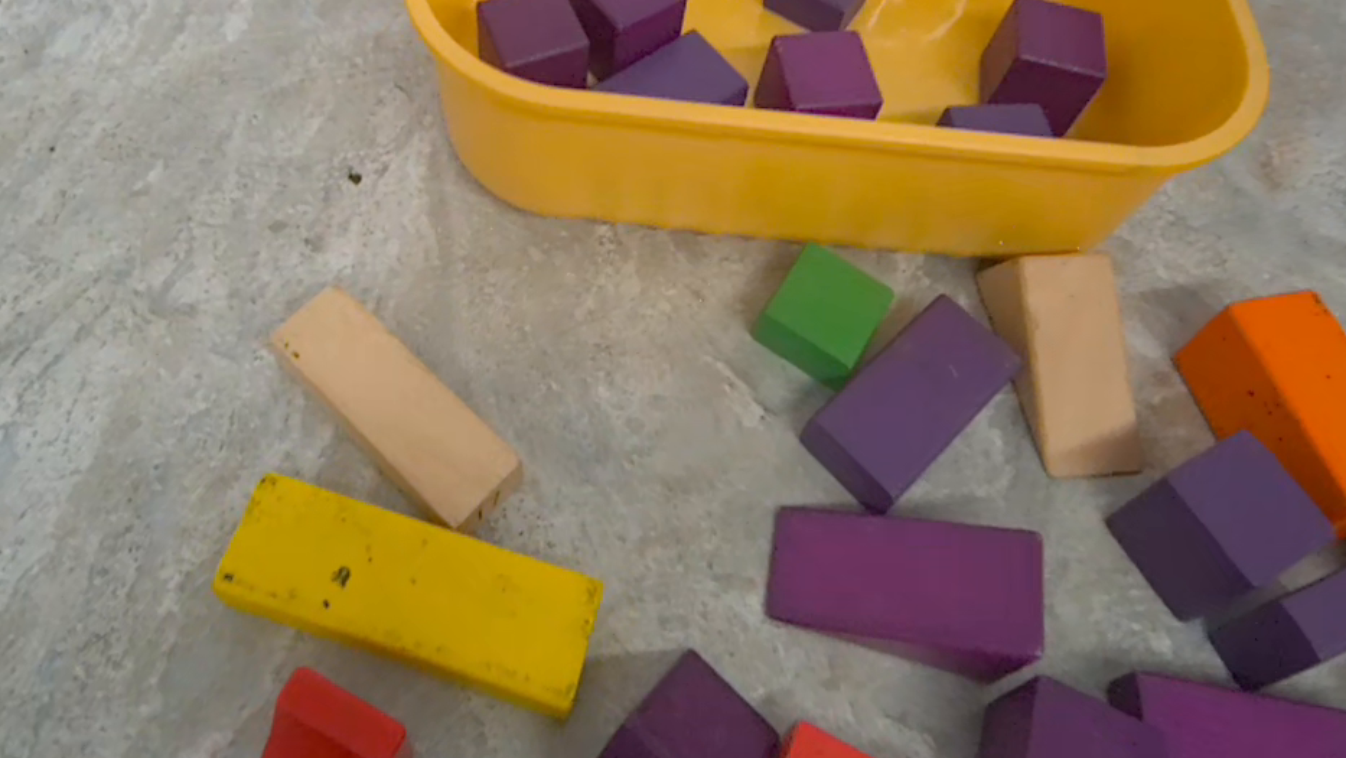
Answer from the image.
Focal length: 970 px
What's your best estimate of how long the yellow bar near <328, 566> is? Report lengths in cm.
8.8
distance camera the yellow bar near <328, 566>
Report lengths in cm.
23.3
